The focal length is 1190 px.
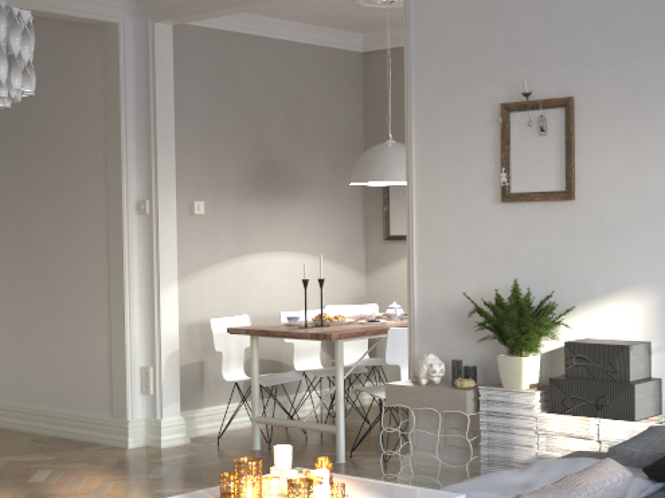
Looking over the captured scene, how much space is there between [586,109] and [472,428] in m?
1.65

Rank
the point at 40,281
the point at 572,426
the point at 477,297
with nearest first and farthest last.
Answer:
the point at 572,426 → the point at 477,297 → the point at 40,281

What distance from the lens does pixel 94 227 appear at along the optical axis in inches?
299

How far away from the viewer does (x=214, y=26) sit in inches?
311

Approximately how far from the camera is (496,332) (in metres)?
5.38

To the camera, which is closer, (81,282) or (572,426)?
(572,426)

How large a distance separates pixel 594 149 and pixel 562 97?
11.7 inches

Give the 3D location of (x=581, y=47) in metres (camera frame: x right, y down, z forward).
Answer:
(1.12, -0.91, 5.36)

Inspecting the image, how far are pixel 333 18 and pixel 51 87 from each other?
1.95 m

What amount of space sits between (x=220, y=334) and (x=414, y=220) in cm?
201

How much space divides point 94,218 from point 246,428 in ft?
5.69

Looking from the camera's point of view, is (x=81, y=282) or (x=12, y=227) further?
(x=12, y=227)

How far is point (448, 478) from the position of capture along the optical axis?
231 inches

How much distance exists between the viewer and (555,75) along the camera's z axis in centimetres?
545

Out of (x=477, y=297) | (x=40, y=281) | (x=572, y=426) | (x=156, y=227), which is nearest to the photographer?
(x=572, y=426)

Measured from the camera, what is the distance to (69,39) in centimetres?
772

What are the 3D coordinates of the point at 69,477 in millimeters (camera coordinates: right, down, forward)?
(-1431, 1244, 6523)

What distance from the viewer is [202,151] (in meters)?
7.85

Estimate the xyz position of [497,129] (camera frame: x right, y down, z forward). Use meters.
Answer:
(0.79, -0.57, 5.67)

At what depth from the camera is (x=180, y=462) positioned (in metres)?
6.88

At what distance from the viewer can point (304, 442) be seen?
24.4 ft

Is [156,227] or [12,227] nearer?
[156,227]

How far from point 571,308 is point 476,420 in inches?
31.0
